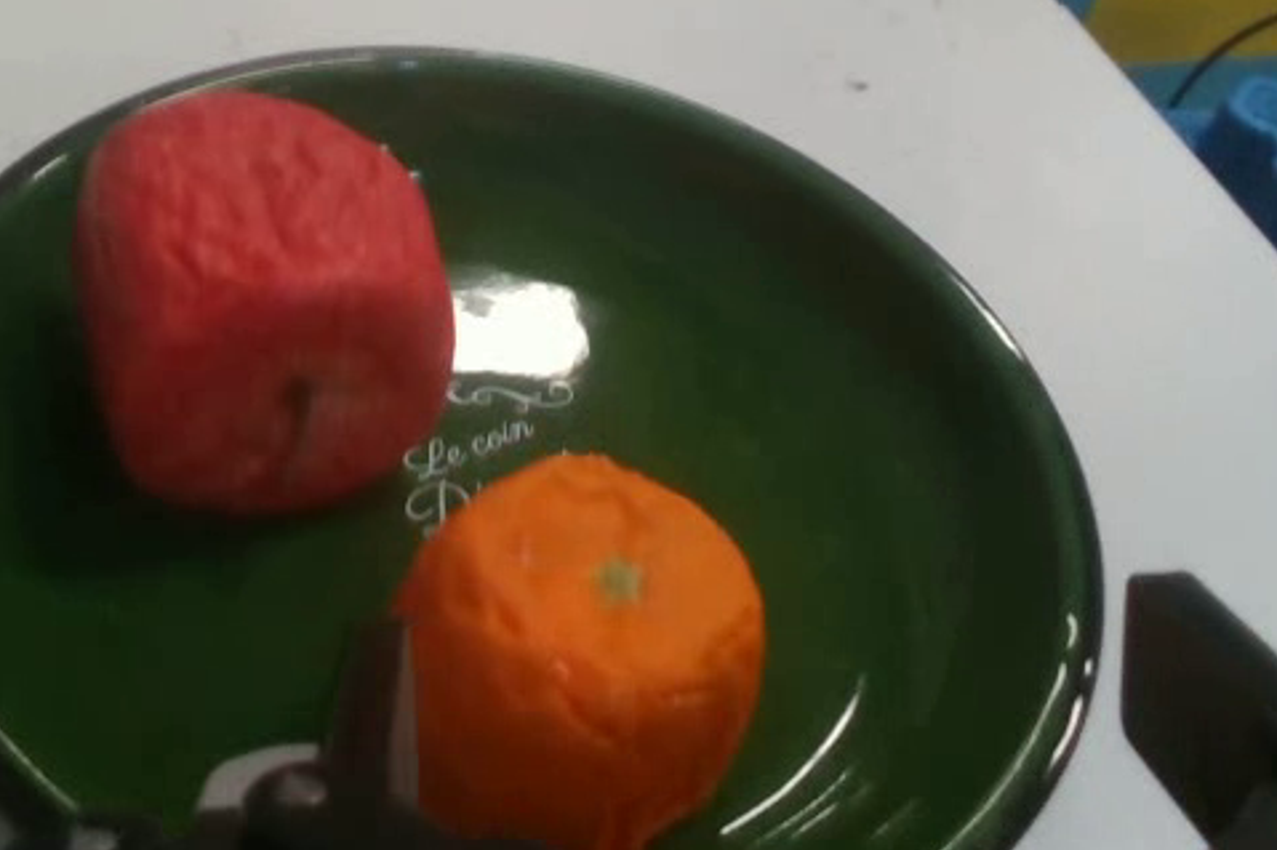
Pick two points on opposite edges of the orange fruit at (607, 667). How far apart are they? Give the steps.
Physical size ≈ 6.1 cm
Edges: (396, 605), (754, 711)
Apparent size = √((754 − 396)² + (711 − 605)²) = 373 px
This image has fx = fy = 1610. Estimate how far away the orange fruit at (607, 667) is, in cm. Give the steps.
Distance from the camera = focal length × physical size ÷ apparent size = 1610 × 6.1 ÷ 373 = 26.3 cm
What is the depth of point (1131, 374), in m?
0.385
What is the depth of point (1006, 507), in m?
0.311
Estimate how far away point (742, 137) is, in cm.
37.0
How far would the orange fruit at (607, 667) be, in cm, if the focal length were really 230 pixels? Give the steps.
Distance from the camera = focal length × physical size ÷ apparent size = 230 × 6.1 ÷ 373 = 3.8 cm
